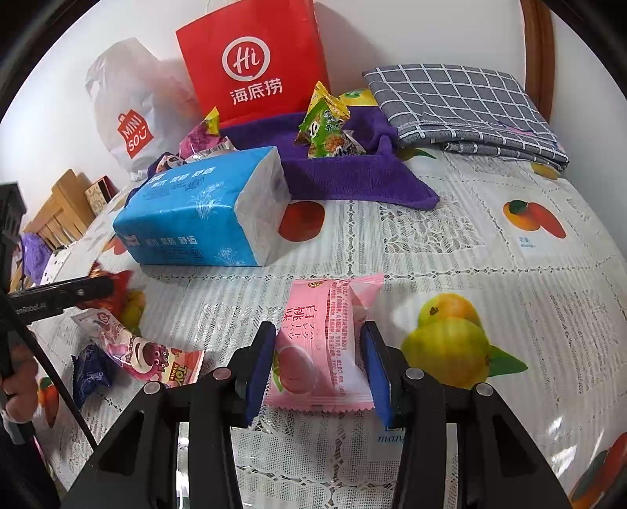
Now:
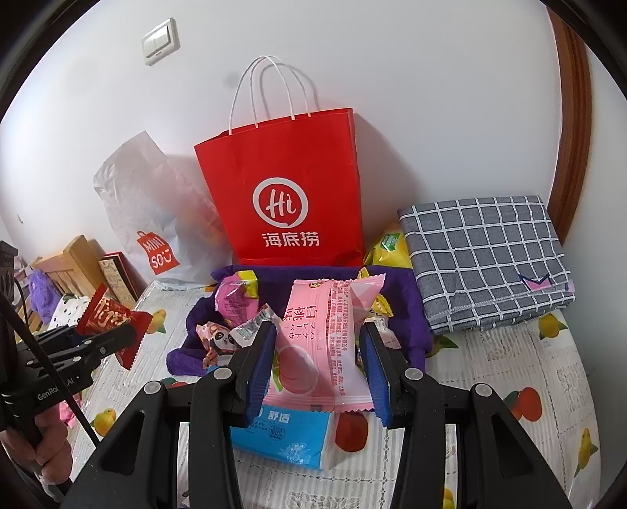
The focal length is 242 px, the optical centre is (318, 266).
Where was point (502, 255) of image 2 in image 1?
[476, 105]
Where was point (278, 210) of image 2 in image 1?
[244, 65]
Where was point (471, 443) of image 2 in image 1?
on the gripper
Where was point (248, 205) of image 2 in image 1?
[217, 66]
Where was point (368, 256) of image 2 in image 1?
hidden
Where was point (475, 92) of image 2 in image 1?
out of view
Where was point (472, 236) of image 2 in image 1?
[439, 88]
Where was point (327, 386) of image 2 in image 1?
moved
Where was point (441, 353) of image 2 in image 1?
[416, 160]
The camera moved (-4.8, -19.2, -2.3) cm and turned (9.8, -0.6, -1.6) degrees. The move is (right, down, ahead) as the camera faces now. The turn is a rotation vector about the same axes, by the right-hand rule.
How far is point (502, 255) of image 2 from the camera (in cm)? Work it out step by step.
Match in image 1: (476, 105)
Lens distortion: too large to triangulate
Estimated depth: about 33.1 cm
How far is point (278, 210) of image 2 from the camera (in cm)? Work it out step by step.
Match in image 1: (244, 65)
Lens distortion: too large to triangulate
Estimated depth: about 34.8 cm
